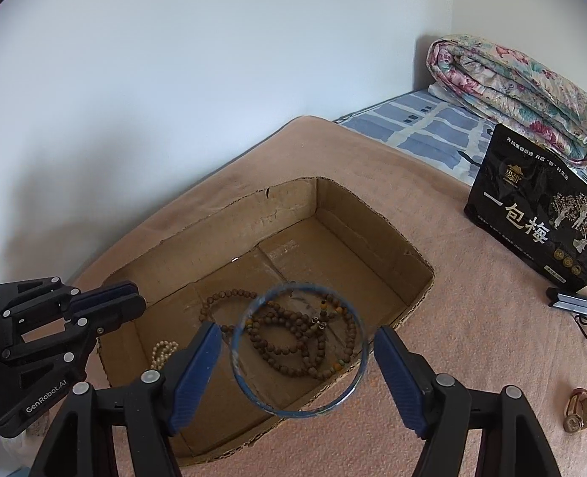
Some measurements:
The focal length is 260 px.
Of the point at (182, 326) and the point at (247, 224), the one nearer the lens is the point at (182, 326).
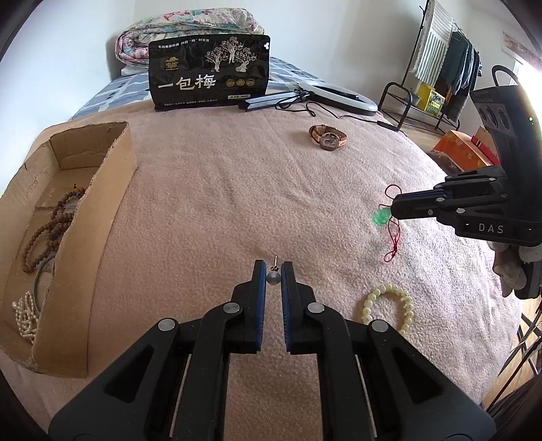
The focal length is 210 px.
Of the point at (292, 37) and the point at (365, 196), the one nearer the lens is the point at (365, 196).
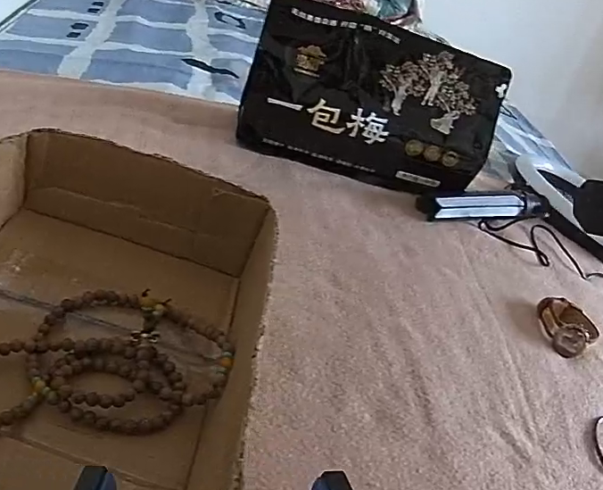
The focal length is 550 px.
Of the point at (44, 1) and the point at (597, 485), the one nearer the lens is the point at (597, 485).
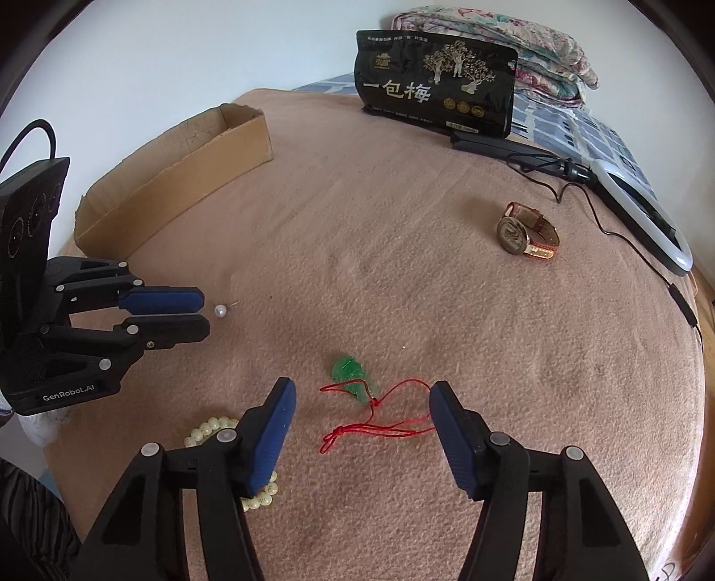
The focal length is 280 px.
Of the point at (144, 434) and the point at (533, 180), the one nearer the lens is the point at (144, 434).
